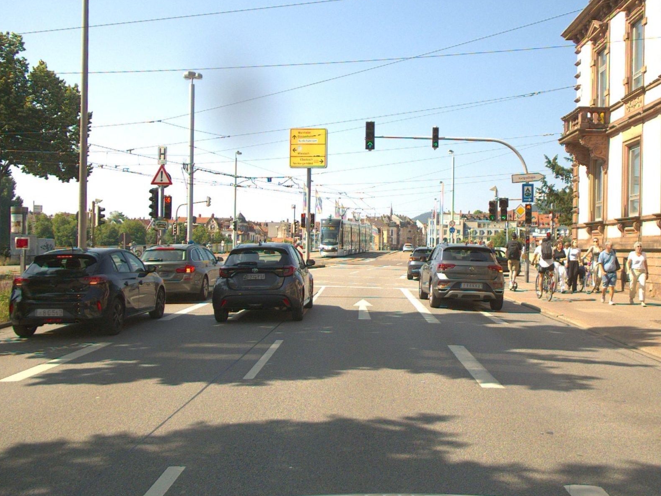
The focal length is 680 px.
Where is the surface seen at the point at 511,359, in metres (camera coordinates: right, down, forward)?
(2.44, 1.44, 9.02)

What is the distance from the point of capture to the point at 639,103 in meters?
21.5

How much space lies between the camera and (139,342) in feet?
35.3

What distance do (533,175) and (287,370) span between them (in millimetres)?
22512

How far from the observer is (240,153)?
73.2 m

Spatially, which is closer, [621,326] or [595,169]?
[621,326]

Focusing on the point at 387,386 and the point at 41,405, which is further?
the point at 387,386

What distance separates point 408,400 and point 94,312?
660 cm

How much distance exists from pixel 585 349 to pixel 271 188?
120 feet

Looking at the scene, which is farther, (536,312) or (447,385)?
(536,312)

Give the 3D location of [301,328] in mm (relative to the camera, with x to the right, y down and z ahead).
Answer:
(-525, 1369, 12168)

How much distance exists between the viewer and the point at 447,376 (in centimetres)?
784

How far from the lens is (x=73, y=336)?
11.7 meters

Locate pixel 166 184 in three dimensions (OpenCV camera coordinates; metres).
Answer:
(-6.10, -2.26, 25.47)

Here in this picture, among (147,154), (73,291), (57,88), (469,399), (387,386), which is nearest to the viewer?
(469,399)

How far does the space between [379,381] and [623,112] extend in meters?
19.1

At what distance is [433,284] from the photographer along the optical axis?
16.7 metres

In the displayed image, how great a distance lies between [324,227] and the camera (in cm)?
6609

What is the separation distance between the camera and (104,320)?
11.3m

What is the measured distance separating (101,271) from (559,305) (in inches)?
440

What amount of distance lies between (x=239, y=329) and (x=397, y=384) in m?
5.23

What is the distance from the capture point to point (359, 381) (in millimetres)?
7572

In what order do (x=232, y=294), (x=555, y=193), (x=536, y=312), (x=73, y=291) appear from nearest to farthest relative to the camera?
(x=73, y=291) < (x=232, y=294) < (x=536, y=312) < (x=555, y=193)
